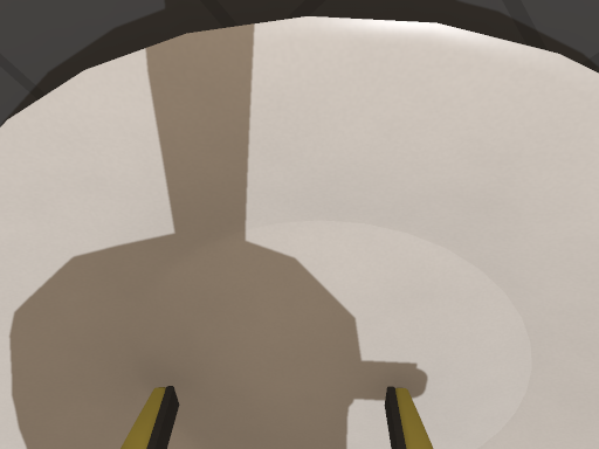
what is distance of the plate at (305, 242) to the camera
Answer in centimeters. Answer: 9.8 centimeters
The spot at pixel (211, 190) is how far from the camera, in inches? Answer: 3.4 inches
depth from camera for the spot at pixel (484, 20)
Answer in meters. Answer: 0.074 meters
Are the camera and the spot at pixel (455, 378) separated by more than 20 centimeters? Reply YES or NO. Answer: NO
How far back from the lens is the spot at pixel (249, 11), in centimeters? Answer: 7.6 centimeters
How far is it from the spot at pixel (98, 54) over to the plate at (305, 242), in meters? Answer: 0.057 meters
